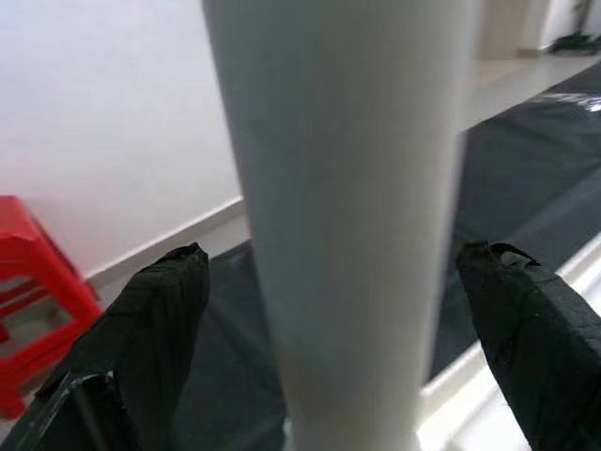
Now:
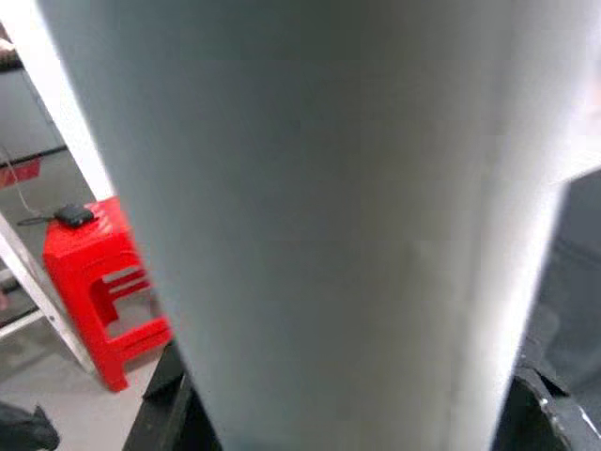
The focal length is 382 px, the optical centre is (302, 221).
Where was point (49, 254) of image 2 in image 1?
out of view
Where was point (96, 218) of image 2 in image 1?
out of view
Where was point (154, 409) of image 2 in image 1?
on the gripper
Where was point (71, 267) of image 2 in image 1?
out of view
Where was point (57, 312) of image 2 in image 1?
out of view
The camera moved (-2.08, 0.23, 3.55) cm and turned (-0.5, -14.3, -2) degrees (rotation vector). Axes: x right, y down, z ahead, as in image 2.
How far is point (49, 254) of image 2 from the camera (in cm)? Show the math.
Match in image 1: out of view, so can't triangulate
Estimated depth: about 81.8 cm
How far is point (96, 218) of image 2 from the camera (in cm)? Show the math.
Match in image 1: out of view, so can't triangulate
Estimated depth: about 90.6 cm
